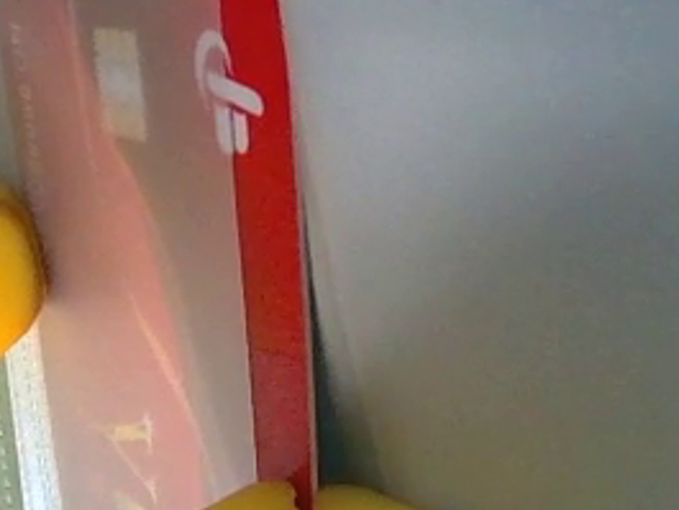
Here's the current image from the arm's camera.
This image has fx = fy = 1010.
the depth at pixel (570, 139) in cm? 6
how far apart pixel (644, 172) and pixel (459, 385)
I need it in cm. 2
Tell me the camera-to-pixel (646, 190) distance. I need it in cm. 6
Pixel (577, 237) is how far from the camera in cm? 7
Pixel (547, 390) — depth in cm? 7
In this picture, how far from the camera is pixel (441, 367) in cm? 8
